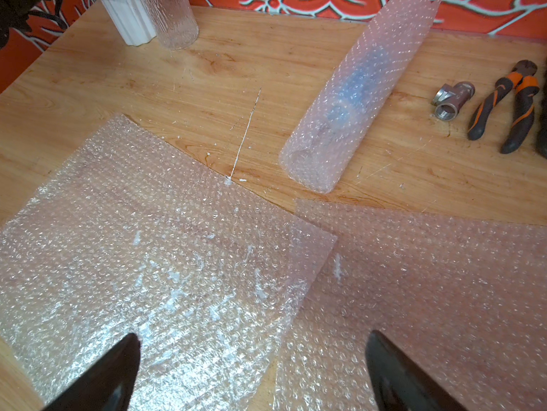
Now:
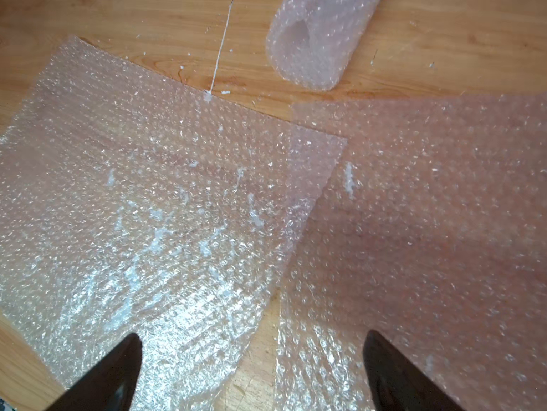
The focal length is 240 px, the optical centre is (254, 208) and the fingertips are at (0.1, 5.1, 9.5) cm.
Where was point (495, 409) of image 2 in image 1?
out of view
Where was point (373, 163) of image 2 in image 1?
[357, 257]
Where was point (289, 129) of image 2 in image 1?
[292, 220]
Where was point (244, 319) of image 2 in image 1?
[244, 383]
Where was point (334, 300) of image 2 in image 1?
[322, 373]
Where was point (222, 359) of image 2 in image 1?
out of view
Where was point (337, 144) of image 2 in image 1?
[329, 239]
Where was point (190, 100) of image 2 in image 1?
[213, 182]
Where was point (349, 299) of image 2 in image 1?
[334, 373]
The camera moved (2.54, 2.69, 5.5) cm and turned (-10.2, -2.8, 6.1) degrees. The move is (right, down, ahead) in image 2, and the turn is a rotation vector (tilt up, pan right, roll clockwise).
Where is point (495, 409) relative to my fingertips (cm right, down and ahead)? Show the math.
In image 1: out of view, so can't triangulate
Depth by eye ≈ 15.3 cm
Right of the camera ≈ 15.4 cm
Down from the camera ≈ 12.0 cm
From the fingertips = (right, down, depth) - fingertips = (15.4, 12.0, 15.3) - (0.1, 5.1, 9.5) = (15.3, 6.9, 5.8) cm
If I closed now, would that point be between the fingertips? no
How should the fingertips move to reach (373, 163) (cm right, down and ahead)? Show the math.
In image 1: (357, 257)
Lens distortion: small, but non-square pixels can throw off triangulation
Depth by eye ≈ 21.2 cm
Right of the camera ≈ 10.6 cm
Down from the camera ≈ -3.7 cm
From the fingertips = (right, down, depth) - fingertips = (10.6, -3.7, 21.2) - (0.1, 5.1, 9.5) = (10.5, -8.8, 11.7) cm
If I closed now, would that point be between the fingertips? no
